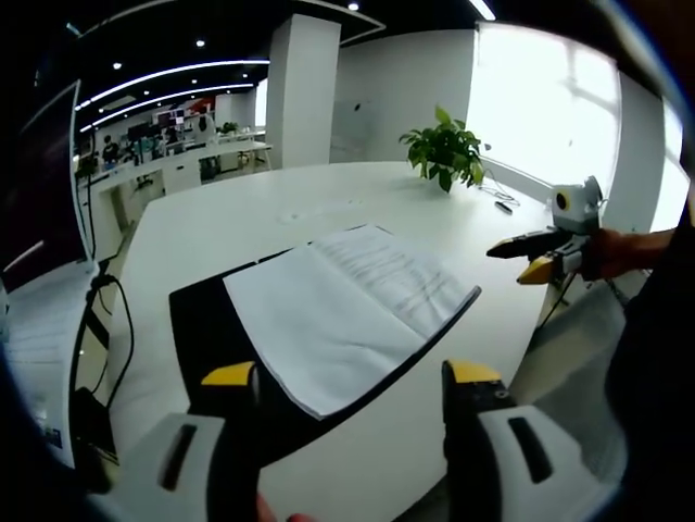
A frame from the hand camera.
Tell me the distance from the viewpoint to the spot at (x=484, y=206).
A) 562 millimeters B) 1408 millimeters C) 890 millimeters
C
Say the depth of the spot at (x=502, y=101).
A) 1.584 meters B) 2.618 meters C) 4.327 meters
A
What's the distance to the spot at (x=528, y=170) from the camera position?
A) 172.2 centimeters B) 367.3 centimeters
A
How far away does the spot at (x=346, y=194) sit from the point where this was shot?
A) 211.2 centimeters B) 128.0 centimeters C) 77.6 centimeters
C
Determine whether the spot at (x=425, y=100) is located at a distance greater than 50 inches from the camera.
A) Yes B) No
A
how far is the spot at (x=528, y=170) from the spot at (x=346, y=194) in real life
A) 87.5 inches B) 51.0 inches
A
